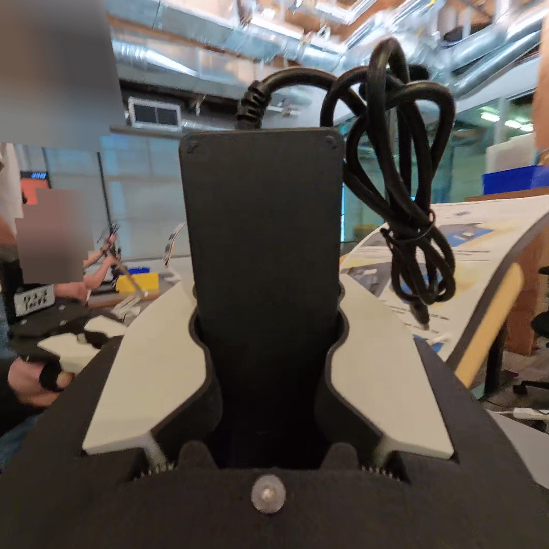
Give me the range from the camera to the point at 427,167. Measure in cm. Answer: 10.2 centimeters
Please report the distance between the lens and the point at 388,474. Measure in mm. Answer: 60 millimeters
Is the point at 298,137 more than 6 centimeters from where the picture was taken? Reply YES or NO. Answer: YES
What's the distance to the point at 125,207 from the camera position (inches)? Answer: 190.3 inches
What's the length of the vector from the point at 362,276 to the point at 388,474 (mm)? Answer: 518 millimeters
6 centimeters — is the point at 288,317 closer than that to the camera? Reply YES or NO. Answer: NO
